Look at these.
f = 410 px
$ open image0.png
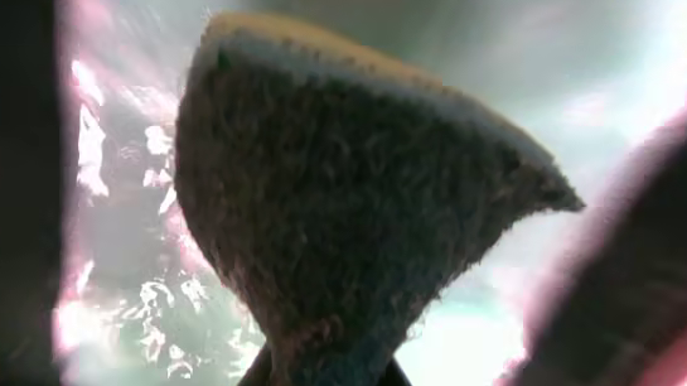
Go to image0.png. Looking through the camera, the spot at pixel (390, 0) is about 4.0 inches away.
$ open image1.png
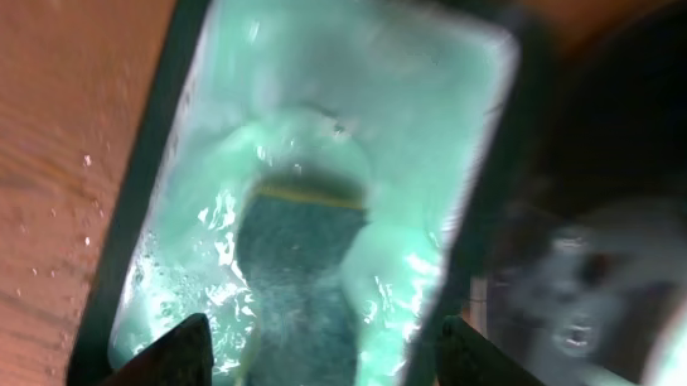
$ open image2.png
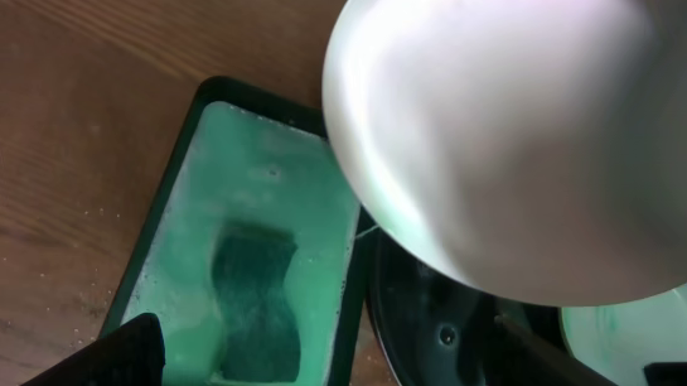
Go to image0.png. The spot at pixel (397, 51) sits 4.2 inches from the camera.
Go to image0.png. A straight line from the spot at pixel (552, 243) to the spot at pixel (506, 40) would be 2.8 inches long.
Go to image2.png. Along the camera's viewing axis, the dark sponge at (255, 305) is 13.0 inches out.
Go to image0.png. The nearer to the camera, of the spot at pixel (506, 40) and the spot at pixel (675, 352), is the spot at pixel (506, 40).
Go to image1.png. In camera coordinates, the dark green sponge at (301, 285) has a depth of 9.1 inches.
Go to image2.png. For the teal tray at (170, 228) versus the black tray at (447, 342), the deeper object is the black tray.
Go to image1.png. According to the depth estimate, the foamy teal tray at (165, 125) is 8.7 inches from the camera.
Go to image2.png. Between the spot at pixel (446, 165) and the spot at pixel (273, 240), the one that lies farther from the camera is the spot at pixel (273, 240).
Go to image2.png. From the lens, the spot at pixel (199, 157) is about 14.2 inches away.
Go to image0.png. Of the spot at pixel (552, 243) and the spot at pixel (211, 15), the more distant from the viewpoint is the spot at pixel (552, 243).
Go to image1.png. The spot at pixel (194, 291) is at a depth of 9.2 inches.
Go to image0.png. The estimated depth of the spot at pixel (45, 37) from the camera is 4.0 inches.
